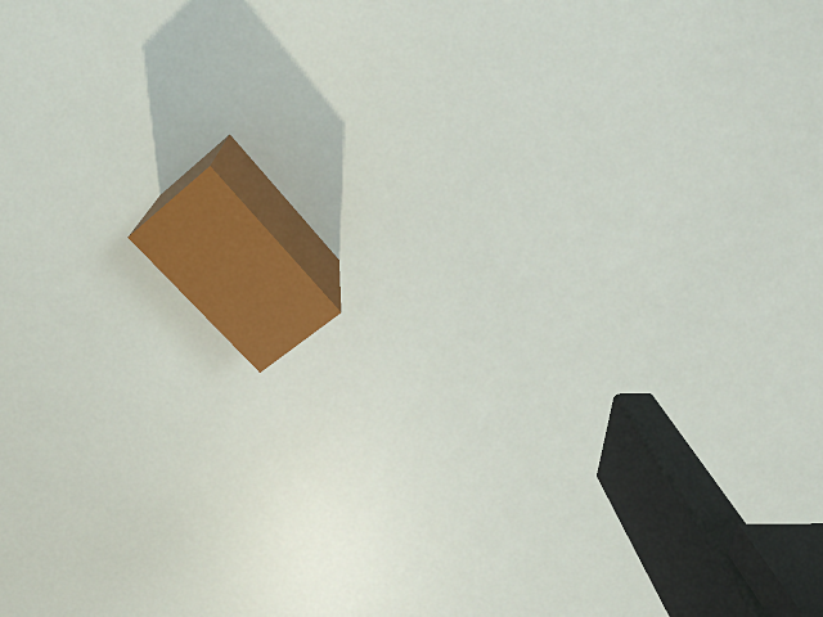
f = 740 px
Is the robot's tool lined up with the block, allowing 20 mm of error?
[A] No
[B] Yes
B
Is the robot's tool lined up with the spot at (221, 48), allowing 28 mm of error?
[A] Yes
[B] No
B
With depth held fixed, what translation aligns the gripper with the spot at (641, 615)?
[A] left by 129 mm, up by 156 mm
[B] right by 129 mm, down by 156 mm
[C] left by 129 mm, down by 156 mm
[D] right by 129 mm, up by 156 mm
B
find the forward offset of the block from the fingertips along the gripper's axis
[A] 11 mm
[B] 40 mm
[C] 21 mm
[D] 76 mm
D
